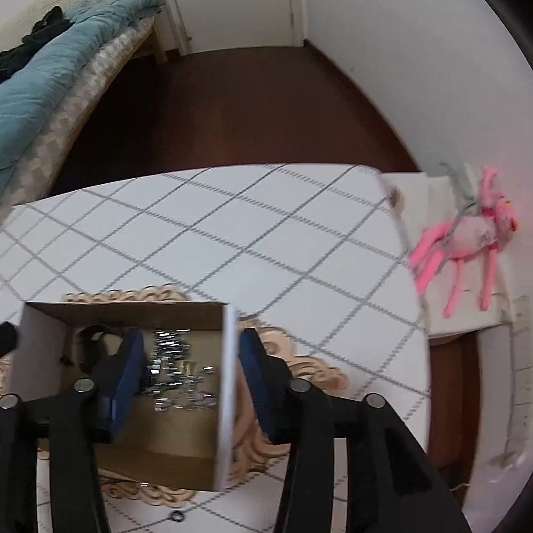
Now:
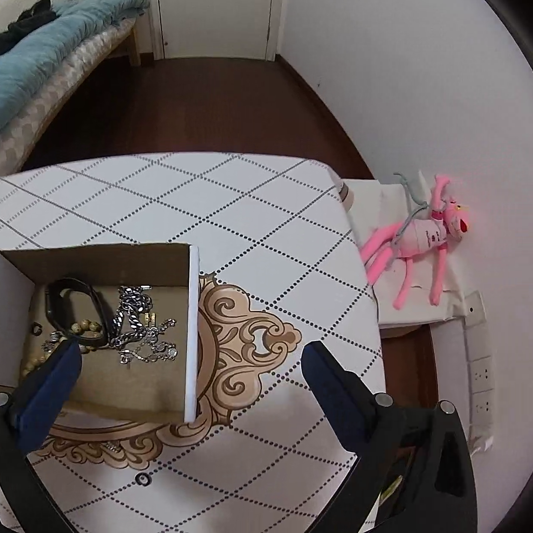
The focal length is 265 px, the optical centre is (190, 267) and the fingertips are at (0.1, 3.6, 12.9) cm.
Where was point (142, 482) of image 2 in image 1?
[175, 518]
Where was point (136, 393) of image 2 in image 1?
[173, 440]
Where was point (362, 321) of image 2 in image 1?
[413, 359]
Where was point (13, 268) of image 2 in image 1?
[42, 314]
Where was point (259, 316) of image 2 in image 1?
[304, 362]
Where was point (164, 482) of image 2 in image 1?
[197, 520]
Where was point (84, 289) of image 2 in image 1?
[118, 333]
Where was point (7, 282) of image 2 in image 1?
[38, 328]
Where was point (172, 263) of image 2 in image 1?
[204, 318]
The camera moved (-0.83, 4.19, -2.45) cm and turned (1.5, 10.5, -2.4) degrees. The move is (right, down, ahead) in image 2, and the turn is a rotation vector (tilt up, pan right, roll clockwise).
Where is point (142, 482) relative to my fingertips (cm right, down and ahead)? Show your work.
Match in image 1: (175, 518)
Lens distortion: too large to triangulate
Depth ≈ 16.3 cm
Right of the camera ≈ -4.1 cm
Down from the camera ≈ 17.9 cm
From the fingertips = (right, down, depth) − fingertips = (-4.1, 17.9, 16.3) − (0.1, 3.6, 12.9) = (-4.2, 14.3, 3.4) cm
Between the fingers? no
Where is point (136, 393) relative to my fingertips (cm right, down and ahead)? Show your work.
Match in image 1: (173, 440)
Lens distortion: too large to triangulate
Depth ≈ 20.0 cm
Right of the camera ≈ -4.5 cm
Down from the camera ≈ 10.5 cm
From the fingertips = (right, down, depth) − fingertips = (-4.5, 10.5, 20.0) − (0.1, 3.6, 12.9) = (-4.6, 6.9, 7.1) cm
Between the fingers? no
